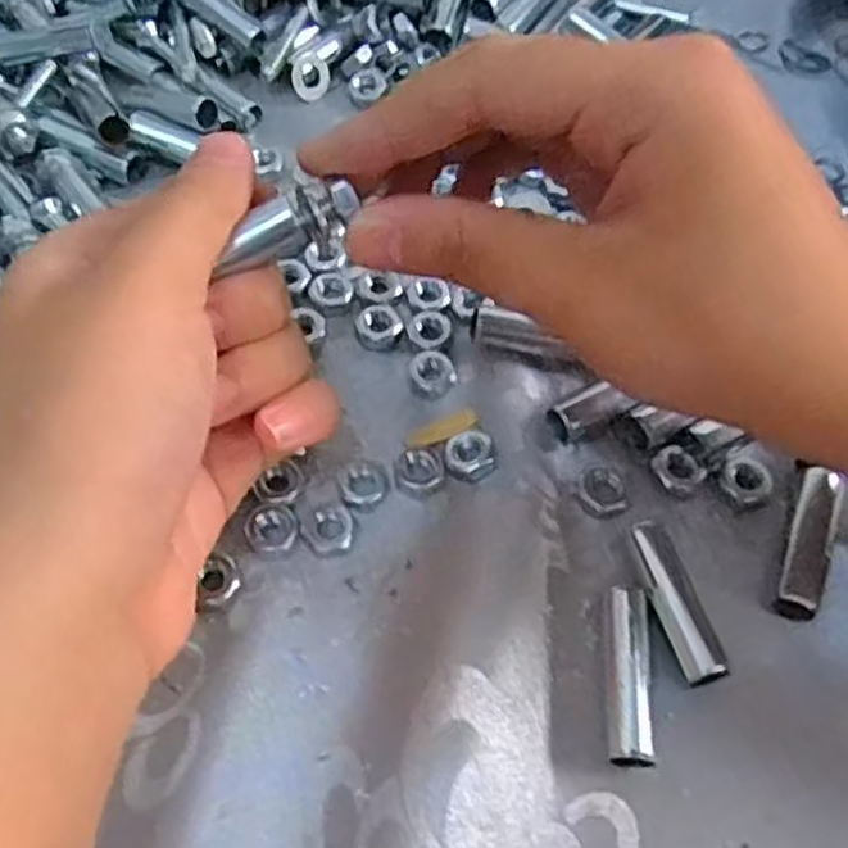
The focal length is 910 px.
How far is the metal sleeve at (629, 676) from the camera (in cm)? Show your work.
Edge pixels: (624, 587), (632, 766)
Real size ~ 4.2 cm
Size in the image = sqrt((632 - 624)**2 + (766 - 587)**2) = 179 px
Distance = focal length * real size / size in the image = 910 * 4.2 / 179 = 21.4 cm
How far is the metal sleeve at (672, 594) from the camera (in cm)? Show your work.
Edge pixels: (638, 524), (712, 679)
Real size ~ 4.2 cm
Size in the image = sqrt((712 - 638)**2 + (679 - 524)**2) = 172 px
Distance = focal length * real size / size in the image = 910 * 4.2 / 172 = 22.2 cm
